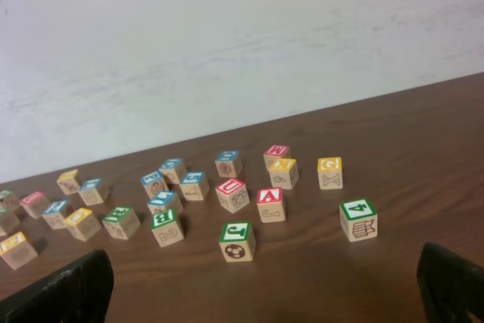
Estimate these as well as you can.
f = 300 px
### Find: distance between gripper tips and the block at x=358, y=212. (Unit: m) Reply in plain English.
approx 0.233 m

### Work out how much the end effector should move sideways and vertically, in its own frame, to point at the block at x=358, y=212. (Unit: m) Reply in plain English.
It's 0.099 m right and 0.098 m down in the gripper's frame.

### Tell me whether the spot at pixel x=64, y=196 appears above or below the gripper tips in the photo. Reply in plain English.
In the photo, the spot at pixel x=64, y=196 is above the gripper tips.

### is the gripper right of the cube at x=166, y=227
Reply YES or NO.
YES

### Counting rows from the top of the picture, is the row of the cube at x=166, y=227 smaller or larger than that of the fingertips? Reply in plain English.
The row number is smaller for the cube at x=166, y=227.

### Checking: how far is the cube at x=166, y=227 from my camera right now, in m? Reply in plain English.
Somewhere near 0.354 m.

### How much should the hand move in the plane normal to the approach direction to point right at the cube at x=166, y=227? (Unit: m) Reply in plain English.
In the tool frame, pointing the fingers straight at the cube at x=166, y=227 calls for a shift of 0.111 m left and 0.142 m down.

